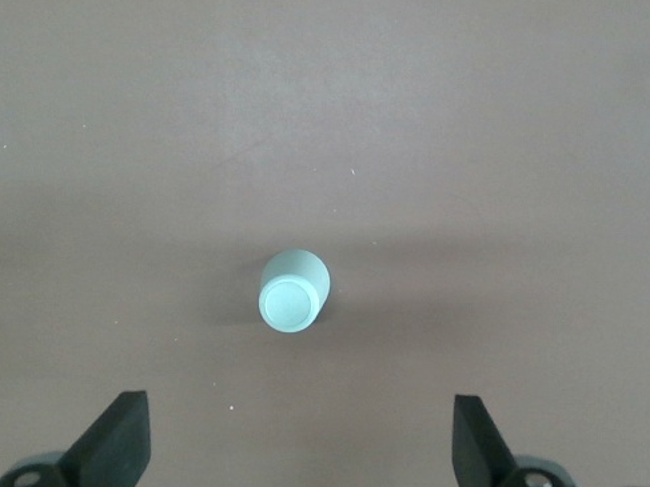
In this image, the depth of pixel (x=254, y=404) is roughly 59.3 cm.
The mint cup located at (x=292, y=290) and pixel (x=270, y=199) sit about 11.8 cm from each other.
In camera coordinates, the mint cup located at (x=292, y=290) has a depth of 48.3 cm.
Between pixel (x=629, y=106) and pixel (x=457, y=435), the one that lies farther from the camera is pixel (x=629, y=106).
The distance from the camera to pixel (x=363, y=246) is 55.9 cm.
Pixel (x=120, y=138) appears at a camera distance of 54.6 cm.
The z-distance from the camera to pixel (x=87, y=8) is 52.3 cm.
